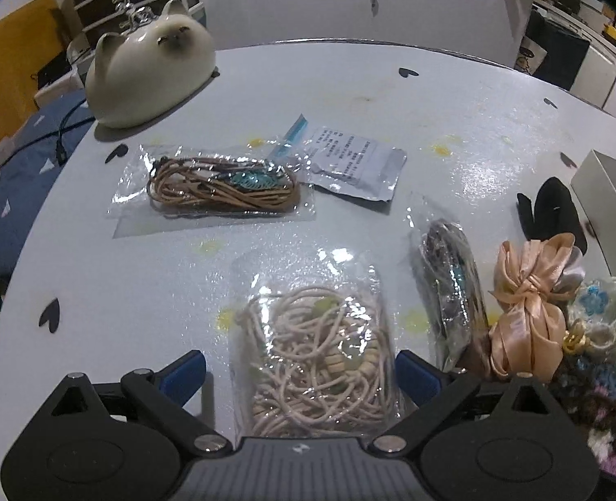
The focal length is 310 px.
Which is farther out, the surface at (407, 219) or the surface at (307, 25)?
The surface at (307, 25)
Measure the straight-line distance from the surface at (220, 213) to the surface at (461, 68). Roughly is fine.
41 cm
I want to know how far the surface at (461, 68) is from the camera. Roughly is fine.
36 cm
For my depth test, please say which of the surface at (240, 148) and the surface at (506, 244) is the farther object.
The surface at (240, 148)
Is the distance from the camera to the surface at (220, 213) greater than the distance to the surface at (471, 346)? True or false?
True
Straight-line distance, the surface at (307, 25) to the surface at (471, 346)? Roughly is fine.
108 cm
